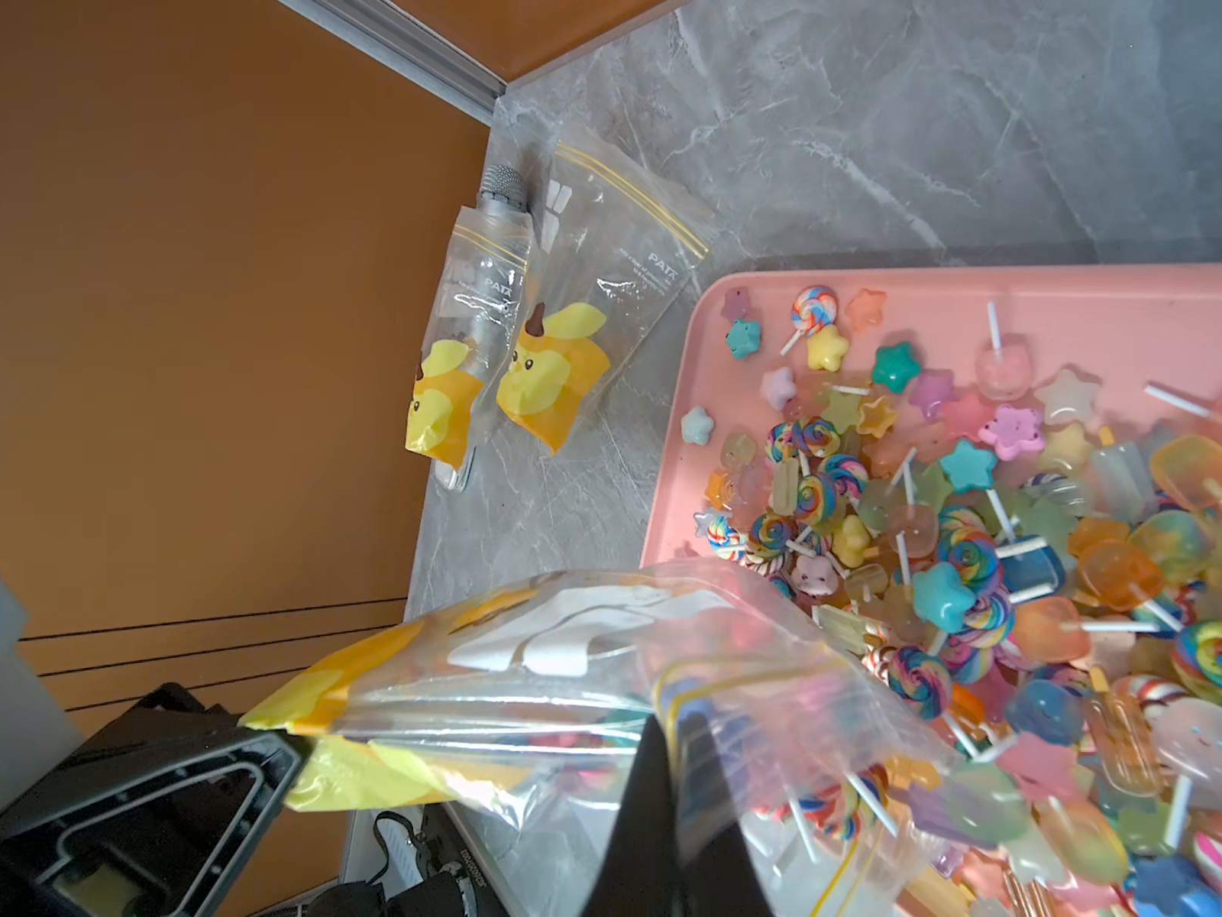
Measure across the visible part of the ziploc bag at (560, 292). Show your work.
Real size ≈ 16.1 cm
Opposite edges: (511, 358), (650, 173)
Size in the image = sqrt((650 - 511)^2 + (358 - 173)^2) = 231 px
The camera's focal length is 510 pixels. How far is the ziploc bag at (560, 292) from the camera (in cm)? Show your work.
Depth = focal length * real size / size in the image = 510 * 16.1 / 231 = 35.5 cm
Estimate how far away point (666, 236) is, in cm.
36.3
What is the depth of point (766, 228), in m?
0.33
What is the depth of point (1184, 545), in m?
0.18
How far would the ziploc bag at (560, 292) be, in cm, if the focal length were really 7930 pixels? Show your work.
Depth = focal length * real size / size in the image = 7930 * 16.1 / 231 = 552.7 cm
